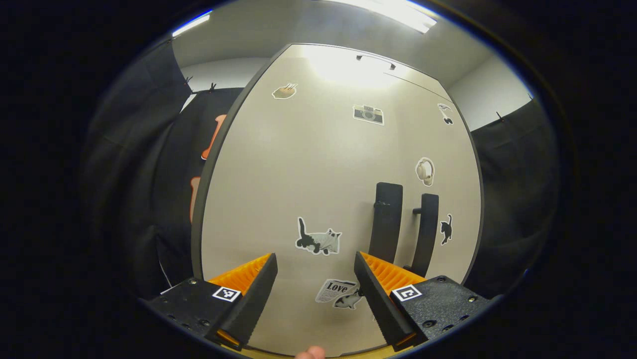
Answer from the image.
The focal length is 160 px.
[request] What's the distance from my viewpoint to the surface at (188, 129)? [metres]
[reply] 0.633 m from the camera.
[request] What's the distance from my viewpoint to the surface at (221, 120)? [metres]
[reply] 0.693 m from the camera.
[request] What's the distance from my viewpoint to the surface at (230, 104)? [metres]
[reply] 0.728 m from the camera.
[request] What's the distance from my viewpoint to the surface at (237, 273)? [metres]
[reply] 0.092 m from the camera.
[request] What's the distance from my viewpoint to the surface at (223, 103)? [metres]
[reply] 0.722 m from the camera.
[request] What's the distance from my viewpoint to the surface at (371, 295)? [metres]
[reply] 0.081 m from the camera.
